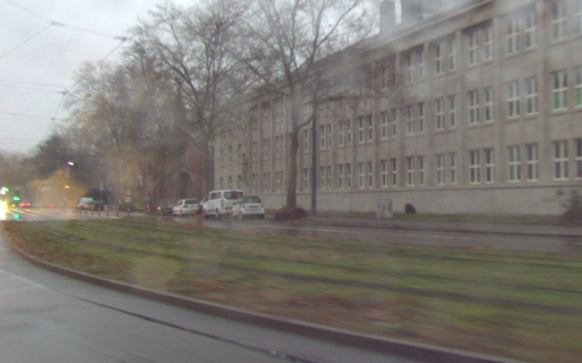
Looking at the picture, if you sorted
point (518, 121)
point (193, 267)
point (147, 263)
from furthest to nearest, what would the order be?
1. point (518, 121)
2. point (147, 263)
3. point (193, 267)

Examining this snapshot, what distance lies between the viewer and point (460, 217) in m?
33.1

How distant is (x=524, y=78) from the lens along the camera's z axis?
3188 cm

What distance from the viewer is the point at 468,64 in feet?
119

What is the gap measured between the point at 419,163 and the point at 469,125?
5560mm

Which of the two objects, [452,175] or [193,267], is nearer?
[193,267]

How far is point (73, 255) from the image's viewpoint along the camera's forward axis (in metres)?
15.6

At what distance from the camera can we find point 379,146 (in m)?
45.2

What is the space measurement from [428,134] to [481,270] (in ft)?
97.3

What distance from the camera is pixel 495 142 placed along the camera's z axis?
110 feet

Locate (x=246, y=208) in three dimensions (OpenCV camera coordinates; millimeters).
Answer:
(-2748, 1675, 40847)

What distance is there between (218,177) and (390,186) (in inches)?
1518

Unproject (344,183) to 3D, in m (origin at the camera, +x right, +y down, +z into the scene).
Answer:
(4.40, 0.13, 50.10)

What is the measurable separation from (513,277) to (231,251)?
303 inches

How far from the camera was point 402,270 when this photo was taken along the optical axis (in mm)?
10621

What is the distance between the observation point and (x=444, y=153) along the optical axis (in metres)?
38.2

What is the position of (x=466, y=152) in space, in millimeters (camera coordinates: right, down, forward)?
(10581, -1712, 36144)

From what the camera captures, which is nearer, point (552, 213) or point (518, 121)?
point (552, 213)

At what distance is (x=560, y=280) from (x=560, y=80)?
23940 mm

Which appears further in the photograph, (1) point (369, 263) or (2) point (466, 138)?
(2) point (466, 138)

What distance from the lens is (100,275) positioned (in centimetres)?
1138

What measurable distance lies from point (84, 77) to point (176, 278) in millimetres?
77467

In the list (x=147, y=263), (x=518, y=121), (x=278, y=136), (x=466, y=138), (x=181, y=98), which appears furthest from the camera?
(x=278, y=136)
